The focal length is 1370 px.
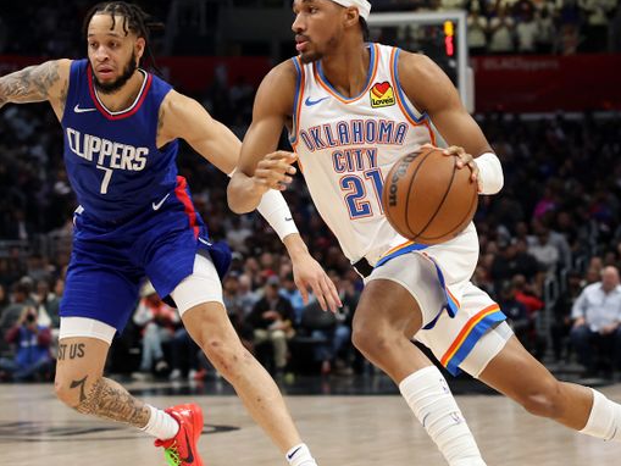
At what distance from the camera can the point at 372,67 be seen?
199 inches

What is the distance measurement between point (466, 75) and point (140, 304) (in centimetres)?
493

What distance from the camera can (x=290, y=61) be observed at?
17.0 ft

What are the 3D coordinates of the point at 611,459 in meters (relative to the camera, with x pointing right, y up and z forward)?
(1.65, -1.24, 7.43)

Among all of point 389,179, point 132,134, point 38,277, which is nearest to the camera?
point 389,179

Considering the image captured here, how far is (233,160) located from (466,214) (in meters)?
1.37

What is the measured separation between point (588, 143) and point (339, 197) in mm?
18595

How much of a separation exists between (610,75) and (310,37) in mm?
20991

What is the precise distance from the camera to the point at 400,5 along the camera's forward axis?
15.6 m

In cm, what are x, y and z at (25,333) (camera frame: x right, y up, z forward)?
(-347, -123, 1684)

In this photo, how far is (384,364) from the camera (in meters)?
4.73

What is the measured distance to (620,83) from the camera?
82.6ft

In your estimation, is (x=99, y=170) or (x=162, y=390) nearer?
(x=99, y=170)

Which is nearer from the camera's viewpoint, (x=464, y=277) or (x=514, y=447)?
(x=464, y=277)

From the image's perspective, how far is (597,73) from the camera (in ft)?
82.6

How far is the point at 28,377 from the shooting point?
16916 mm

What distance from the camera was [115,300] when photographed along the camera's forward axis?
19.5 feet

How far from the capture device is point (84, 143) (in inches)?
231

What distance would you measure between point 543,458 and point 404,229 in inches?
132

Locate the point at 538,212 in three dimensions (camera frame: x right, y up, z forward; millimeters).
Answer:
(3443, 305, 20577)

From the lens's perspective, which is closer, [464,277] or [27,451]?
[464,277]

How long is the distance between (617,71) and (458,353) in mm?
21242

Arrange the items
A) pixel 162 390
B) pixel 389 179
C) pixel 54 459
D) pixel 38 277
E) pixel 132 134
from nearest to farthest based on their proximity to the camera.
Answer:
pixel 389 179
pixel 132 134
pixel 54 459
pixel 162 390
pixel 38 277
